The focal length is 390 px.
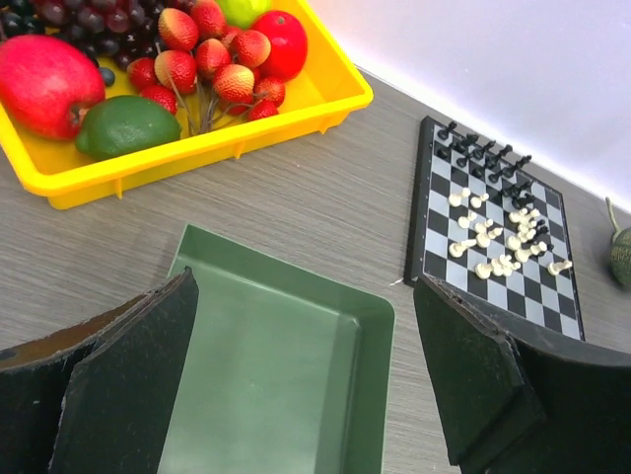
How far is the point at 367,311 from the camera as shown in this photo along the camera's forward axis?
1.227 feet

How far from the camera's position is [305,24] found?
489 mm

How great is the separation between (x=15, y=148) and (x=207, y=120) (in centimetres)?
16.7

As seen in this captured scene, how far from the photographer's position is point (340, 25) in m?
0.55

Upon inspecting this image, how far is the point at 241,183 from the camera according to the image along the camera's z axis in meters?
0.41

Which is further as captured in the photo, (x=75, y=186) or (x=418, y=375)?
(x=418, y=375)

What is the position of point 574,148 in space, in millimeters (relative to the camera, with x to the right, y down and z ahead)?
(443, -155, 657)

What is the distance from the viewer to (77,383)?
7.2cm

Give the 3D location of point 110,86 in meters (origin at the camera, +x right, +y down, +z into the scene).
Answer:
(-0.207, -0.153, 0.386)

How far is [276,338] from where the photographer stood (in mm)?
351

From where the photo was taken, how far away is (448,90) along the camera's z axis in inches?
23.88

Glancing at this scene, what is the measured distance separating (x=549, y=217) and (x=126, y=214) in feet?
1.94

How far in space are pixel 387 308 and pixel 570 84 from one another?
48.0cm

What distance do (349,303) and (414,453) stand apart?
0.15m

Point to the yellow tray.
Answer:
(329, 99)

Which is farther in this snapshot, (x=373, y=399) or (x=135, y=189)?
(x=135, y=189)

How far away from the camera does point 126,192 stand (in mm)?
353

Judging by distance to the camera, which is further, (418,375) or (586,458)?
(418,375)
